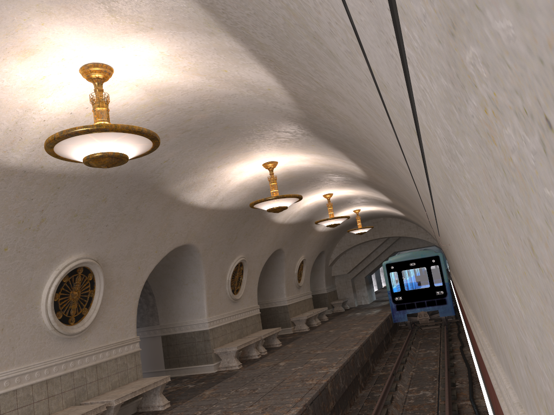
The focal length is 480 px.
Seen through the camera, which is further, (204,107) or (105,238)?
(105,238)

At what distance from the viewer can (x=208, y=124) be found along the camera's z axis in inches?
254

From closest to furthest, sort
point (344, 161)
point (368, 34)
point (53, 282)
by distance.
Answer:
point (368, 34), point (53, 282), point (344, 161)

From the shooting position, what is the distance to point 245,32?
10.3 ft

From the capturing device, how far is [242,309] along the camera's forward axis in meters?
13.1

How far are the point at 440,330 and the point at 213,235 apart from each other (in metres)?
12.4

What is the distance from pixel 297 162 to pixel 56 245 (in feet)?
15.0

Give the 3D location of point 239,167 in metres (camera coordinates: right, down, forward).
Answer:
(-0.69, -0.73, 8.83)

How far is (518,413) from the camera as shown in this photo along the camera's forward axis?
1.60 meters

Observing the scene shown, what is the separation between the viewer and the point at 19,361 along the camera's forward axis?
6.25m

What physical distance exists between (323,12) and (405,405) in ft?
33.3

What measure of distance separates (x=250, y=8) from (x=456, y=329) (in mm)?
18211

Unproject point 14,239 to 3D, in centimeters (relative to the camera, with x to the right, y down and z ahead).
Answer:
(-326, 39, 596)

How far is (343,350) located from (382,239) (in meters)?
12.7

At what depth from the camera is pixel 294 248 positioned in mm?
17036

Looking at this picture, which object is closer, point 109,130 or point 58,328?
point 109,130

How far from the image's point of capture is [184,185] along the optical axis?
328 inches

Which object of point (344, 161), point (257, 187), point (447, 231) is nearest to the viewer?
point (447, 231)

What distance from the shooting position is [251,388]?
28.2 ft

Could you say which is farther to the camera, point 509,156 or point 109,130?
point 109,130

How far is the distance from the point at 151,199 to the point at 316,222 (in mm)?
6317

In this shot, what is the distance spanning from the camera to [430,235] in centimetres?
2171

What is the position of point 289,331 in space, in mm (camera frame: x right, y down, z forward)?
(423, 4316, 16679)
